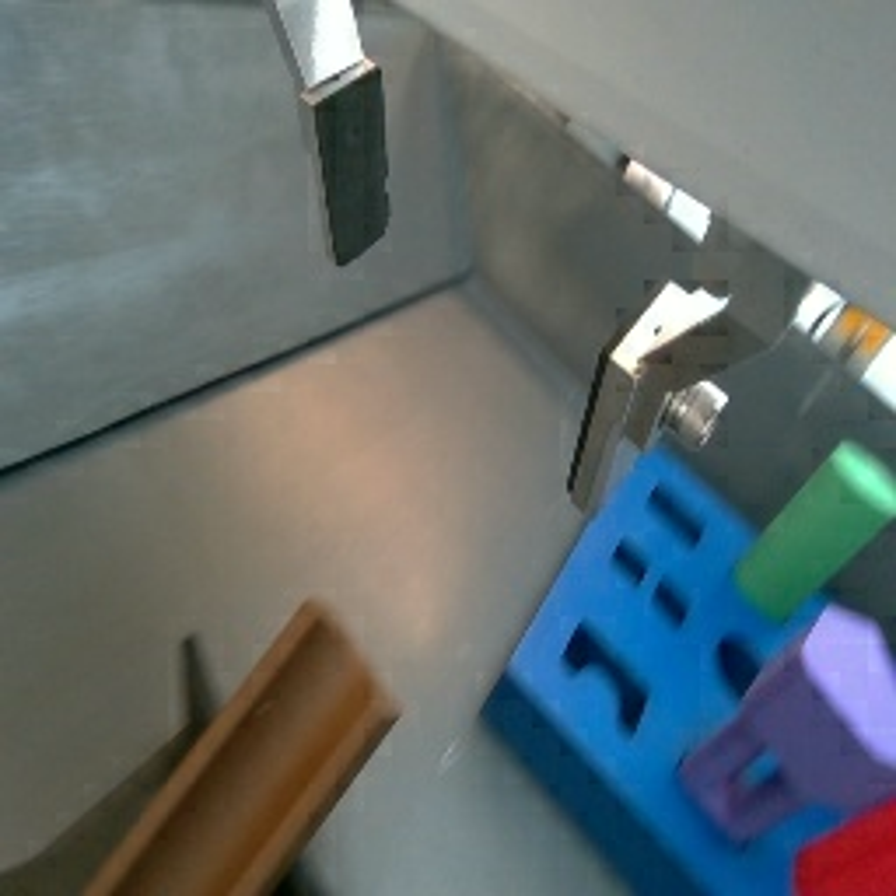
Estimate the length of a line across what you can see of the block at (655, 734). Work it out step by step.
Physical span ≈ 18.3 cm
Endpoints: (575, 815), (768, 622)
Span in pixels = sqrt((768 - 575)^2 + (815 - 622)^2) = 273 px
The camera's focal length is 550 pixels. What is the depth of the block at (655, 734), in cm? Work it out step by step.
Distance from the camera = focal length * physical span / span in pixels = 550 * 18.3 / 273 = 36.9 cm
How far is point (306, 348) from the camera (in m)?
0.467
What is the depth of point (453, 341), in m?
0.535
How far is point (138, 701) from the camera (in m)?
0.285
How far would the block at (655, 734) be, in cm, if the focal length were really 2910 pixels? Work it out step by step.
Distance from the camera = focal length * physical span / span in pixels = 2910 * 18.3 / 273 = 195.1 cm
